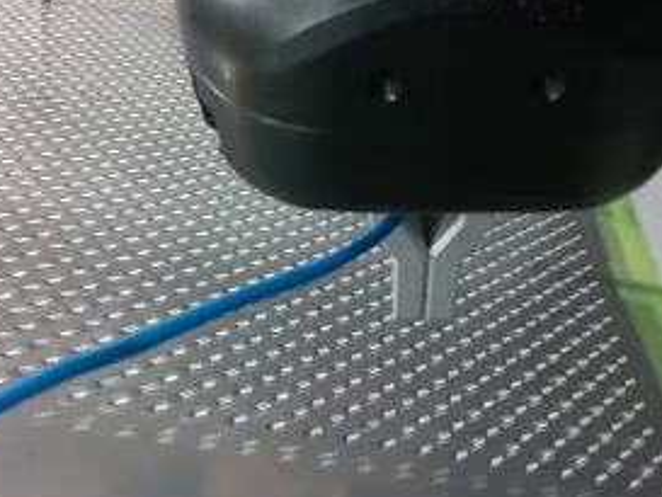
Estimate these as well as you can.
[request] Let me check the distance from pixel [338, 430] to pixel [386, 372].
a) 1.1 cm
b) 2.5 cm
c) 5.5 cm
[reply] c) 5.5 cm
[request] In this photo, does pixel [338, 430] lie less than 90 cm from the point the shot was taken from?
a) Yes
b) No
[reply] a) Yes
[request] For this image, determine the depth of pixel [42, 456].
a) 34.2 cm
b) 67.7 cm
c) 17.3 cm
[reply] a) 34.2 cm
